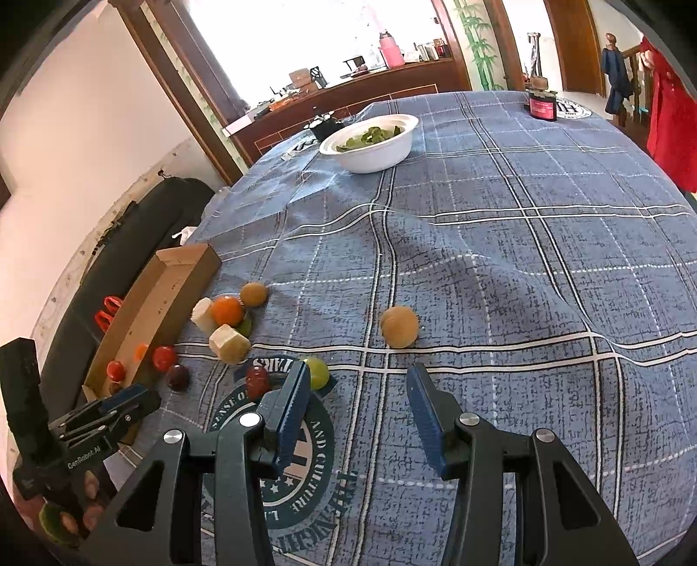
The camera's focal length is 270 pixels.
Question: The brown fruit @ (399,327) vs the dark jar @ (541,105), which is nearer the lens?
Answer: Going with the brown fruit.

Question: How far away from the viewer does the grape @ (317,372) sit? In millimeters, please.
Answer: Roughly 177 millimeters from the viewpoint.

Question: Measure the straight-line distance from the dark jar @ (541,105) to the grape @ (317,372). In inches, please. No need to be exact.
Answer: That's roughly 22 inches.

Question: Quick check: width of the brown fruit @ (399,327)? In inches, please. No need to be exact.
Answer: Somewhere near 1 inch.

